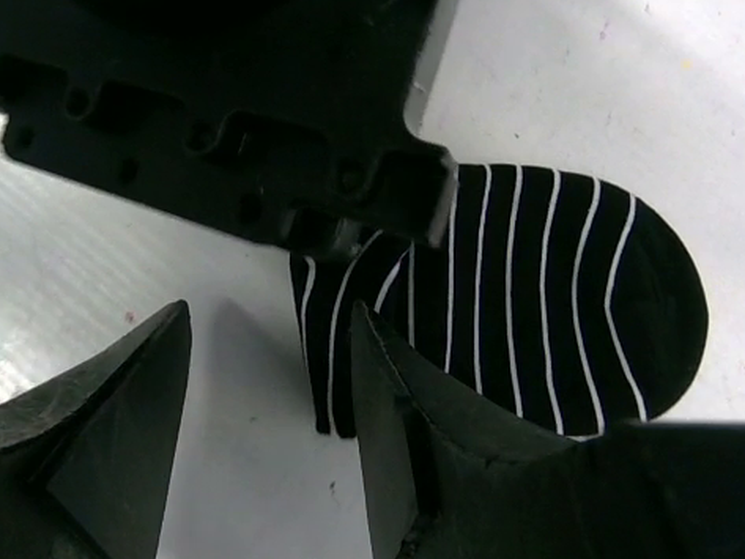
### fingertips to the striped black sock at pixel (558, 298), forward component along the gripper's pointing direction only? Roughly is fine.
3 centimetres.

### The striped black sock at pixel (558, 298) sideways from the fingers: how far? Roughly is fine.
Right: 9 centimetres.

